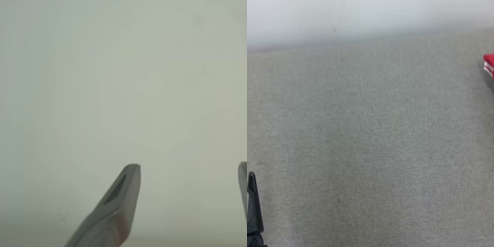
Seen from the camera, the point at 238,218 lies at a depth of 0.512m.
The depth of the point at 127,112 is 0.550m.
In the depth comparison of the point at 240,128 and the point at 131,157, the closer one is the point at 240,128.
From the point at 238,76 to the point at 152,155 it is 0.246m.
distance from the point at 127,75 to the point at 238,218 is roughly 0.402m
The z-distance from the camera to the point at 238,76 is 0.471m.
The point at 152,155 is at a depth of 0.550m.
The camera sees the point at 127,75 at a depth of 0.537m.
